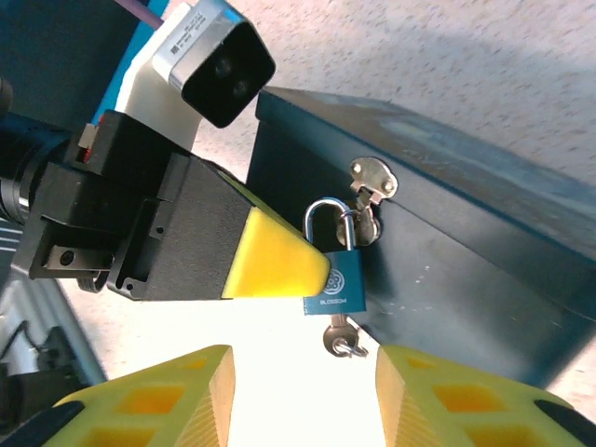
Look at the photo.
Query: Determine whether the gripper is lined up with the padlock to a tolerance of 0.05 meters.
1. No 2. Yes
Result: 2. Yes
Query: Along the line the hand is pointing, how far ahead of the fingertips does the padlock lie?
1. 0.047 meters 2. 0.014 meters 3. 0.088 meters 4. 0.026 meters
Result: 1. 0.047 meters
